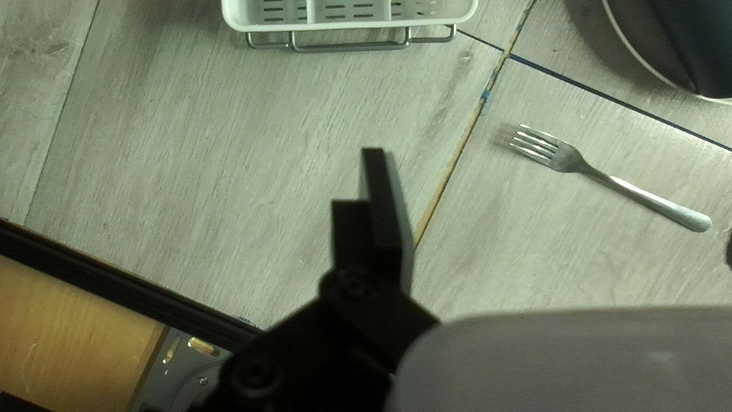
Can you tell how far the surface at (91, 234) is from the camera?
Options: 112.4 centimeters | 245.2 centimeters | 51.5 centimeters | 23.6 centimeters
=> 51.5 centimeters
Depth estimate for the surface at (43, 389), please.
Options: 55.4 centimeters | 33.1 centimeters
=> 55.4 centimeters
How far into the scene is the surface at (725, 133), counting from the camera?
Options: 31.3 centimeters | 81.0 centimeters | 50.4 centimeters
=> 50.4 centimeters
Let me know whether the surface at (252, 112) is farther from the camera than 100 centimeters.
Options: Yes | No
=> No
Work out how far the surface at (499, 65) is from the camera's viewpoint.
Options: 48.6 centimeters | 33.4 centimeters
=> 48.6 centimeters
